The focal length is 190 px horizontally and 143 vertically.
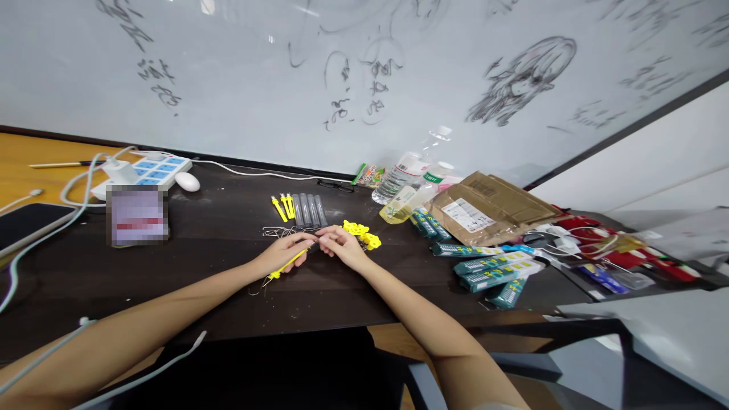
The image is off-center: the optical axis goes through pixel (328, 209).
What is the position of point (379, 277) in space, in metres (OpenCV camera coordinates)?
(0.091, 0.159, 0.328)

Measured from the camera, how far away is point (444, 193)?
1.969ft

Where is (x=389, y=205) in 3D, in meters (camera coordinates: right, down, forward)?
(0.175, -0.016, 0.521)

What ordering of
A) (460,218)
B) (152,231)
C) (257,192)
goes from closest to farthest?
(152,231) < (257,192) < (460,218)

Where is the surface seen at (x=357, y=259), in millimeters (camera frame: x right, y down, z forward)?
(55, 122, 341)

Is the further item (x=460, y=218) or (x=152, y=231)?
(x=460, y=218)

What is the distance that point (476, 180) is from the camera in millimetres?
527

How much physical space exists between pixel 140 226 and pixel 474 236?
0.806 meters

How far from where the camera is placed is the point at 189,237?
0.376 metres

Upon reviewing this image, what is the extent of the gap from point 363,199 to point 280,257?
1.334ft

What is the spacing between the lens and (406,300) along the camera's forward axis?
0.306 meters

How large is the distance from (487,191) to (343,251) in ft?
1.569

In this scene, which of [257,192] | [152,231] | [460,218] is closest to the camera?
[152,231]

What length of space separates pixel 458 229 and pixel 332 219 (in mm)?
394

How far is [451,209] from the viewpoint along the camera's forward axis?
0.586 m

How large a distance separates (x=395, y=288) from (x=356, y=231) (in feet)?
0.633

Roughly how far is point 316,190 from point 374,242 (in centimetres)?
27.8

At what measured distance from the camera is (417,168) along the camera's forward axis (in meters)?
0.498

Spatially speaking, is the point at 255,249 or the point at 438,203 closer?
the point at 255,249

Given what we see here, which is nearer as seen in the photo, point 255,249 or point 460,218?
point 255,249

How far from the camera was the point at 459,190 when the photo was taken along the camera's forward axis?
562 mm

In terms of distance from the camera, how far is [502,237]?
0.511m

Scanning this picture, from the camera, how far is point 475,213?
544 millimetres
